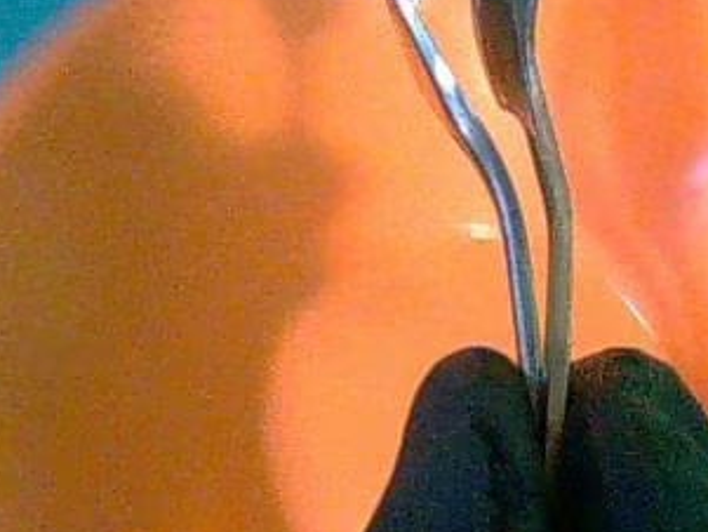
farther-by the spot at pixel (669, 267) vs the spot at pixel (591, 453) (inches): 5
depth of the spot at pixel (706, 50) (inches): 7
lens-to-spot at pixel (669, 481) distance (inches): 3
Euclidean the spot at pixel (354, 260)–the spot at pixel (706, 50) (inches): 3
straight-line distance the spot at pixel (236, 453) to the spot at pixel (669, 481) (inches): 5
